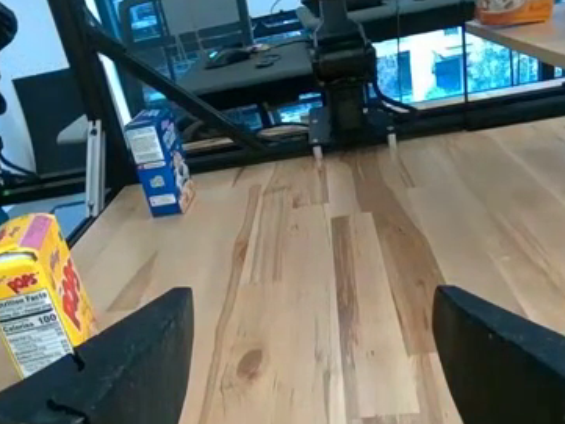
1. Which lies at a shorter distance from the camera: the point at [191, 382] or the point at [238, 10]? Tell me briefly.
The point at [191, 382], it seems.
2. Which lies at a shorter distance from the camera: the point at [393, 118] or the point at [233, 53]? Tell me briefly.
The point at [393, 118], it seems.
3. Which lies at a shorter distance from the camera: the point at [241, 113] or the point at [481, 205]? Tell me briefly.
The point at [481, 205], it seems.
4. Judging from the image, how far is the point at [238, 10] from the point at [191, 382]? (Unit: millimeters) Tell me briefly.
About 1647 mm apart.
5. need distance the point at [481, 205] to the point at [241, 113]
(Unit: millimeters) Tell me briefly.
About 718 mm.
